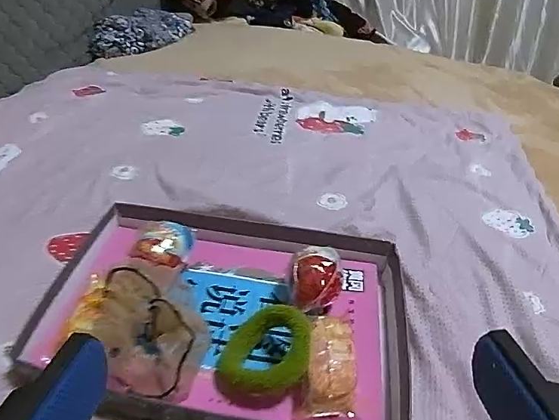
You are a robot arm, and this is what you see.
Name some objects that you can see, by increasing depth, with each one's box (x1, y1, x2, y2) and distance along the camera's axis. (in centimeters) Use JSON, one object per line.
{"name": "green fuzzy hair tie", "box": [217, 305, 311, 394], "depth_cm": 31.6}
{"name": "wrapped bread snack", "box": [302, 316, 357, 417], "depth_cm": 32.7}
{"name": "red wrapped candy", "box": [290, 246, 342, 313], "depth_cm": 39.5}

